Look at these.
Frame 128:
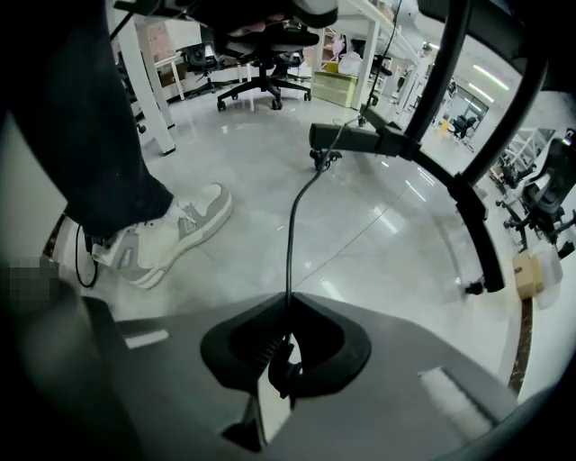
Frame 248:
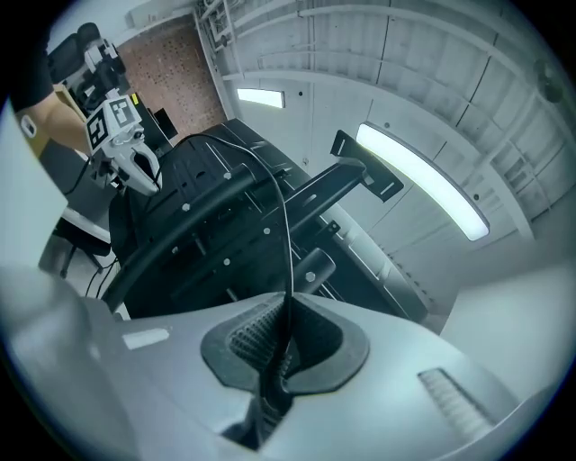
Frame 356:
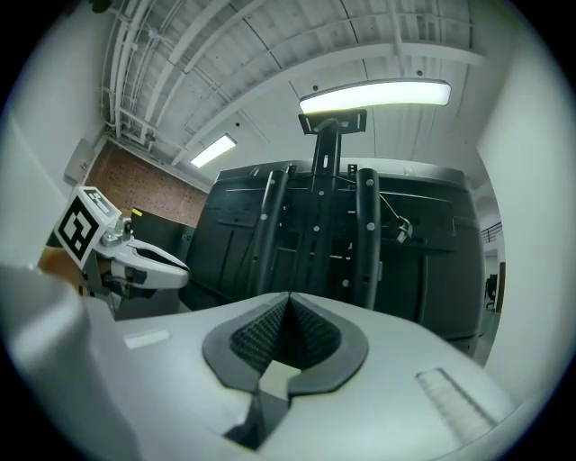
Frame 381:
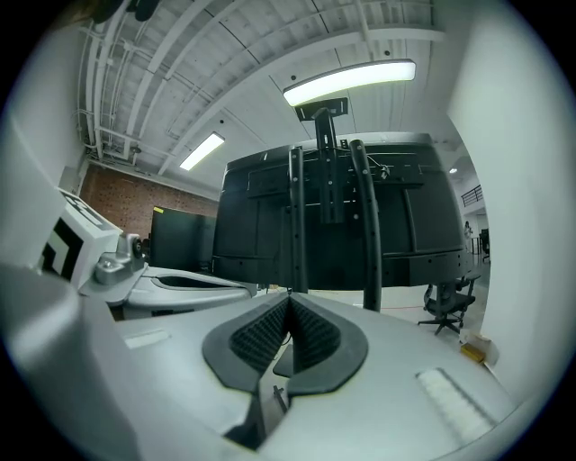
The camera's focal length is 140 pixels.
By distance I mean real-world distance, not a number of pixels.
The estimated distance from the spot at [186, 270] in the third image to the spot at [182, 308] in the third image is 63.6 cm.
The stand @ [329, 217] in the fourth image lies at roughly 41.0 cm from the camera.
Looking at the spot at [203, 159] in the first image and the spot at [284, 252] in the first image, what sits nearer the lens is the spot at [284, 252] in the first image.
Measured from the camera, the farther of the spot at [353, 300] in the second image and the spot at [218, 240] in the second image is the spot at [353, 300] in the second image.
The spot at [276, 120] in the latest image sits 161.7 cm from the camera.
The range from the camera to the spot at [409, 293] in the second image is 32.6 cm.
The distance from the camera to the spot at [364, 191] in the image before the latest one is 24.1 cm.
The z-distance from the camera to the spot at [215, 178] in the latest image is 303.7 cm.
